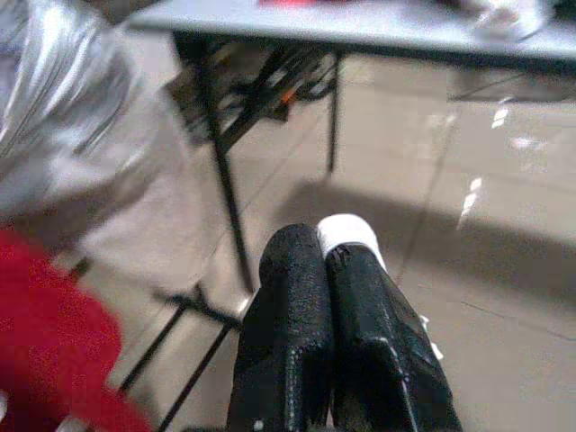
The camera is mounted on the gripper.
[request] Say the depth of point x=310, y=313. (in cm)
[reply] I'd estimate 6 cm.
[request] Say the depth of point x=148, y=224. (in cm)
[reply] 56 cm or so.
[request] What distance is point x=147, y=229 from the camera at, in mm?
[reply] Depth: 560 mm.
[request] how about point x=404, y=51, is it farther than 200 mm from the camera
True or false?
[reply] True.
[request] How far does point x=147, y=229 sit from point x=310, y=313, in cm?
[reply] 55 cm
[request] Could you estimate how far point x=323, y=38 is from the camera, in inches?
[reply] Maybe 15 in.
